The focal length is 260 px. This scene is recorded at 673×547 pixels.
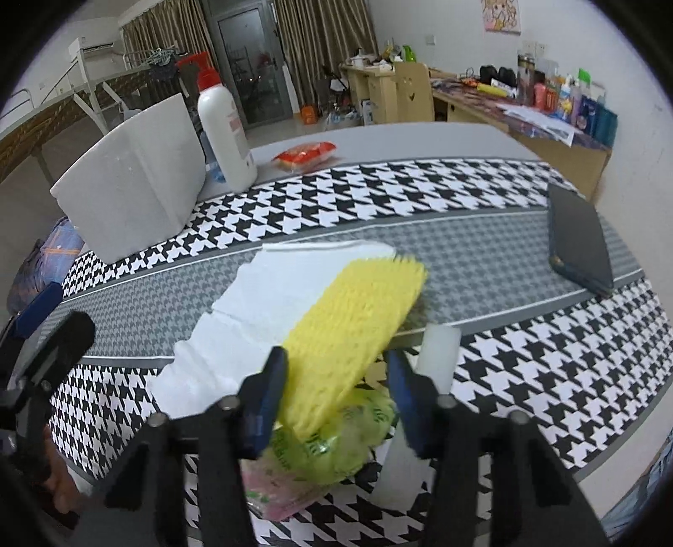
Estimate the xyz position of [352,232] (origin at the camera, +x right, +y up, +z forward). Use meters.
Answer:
(0.013, 0.047, 0.220)

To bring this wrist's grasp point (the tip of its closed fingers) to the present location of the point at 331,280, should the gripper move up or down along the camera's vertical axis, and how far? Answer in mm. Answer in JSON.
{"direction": "up", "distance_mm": 41}

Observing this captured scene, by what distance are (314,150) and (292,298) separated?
0.211m

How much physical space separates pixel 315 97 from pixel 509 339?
3.675 m

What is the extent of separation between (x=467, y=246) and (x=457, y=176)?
12.4 cm

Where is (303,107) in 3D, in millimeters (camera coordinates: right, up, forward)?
(-422, 2230, 2639)

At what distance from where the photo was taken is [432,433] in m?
0.066

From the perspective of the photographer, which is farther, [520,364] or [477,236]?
[477,236]

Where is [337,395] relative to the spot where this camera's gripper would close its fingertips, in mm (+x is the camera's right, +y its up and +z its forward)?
(-1, -9, -29)

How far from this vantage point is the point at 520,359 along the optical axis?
0.128m

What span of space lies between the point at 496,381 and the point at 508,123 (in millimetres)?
599

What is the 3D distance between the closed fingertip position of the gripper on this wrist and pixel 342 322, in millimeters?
19

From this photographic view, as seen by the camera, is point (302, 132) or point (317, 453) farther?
point (302, 132)

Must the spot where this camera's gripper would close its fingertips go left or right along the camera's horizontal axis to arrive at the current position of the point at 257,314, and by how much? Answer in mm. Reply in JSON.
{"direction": "left", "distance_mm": 58}

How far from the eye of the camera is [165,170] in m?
0.236

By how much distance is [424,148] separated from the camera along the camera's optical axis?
315 mm

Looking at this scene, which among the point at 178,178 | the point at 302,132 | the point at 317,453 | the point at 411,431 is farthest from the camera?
the point at 302,132

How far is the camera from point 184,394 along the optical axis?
146mm

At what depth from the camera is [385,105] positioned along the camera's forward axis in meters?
1.352

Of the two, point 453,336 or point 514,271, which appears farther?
point 514,271

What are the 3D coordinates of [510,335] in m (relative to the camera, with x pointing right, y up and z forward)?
(0.114, -0.032, 0.139)

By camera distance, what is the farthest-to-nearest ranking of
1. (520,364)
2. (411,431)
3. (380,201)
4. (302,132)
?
(302,132) → (380,201) → (520,364) → (411,431)

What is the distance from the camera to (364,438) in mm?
103

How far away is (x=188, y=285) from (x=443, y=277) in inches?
8.62

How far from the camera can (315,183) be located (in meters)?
0.284

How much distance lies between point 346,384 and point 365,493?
0.066 metres

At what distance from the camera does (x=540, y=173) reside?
0.258 m
